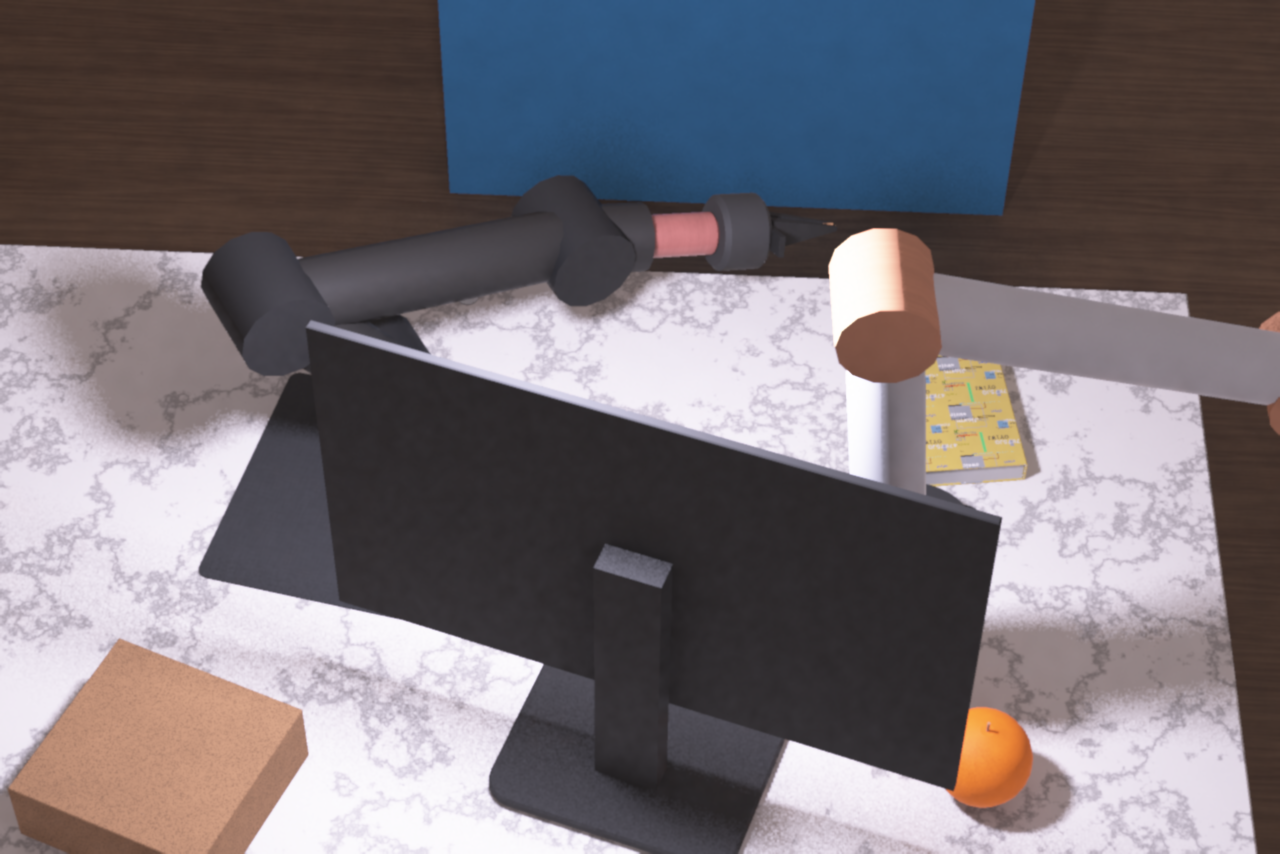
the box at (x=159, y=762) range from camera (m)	2.13
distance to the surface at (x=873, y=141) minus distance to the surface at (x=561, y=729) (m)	1.33
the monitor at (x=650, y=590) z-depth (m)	1.99
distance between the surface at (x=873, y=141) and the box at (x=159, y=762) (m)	1.72
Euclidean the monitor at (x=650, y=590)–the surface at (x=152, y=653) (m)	0.47
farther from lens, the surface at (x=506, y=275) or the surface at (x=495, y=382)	surface at (x=506, y=275)
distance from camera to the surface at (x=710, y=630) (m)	2.05
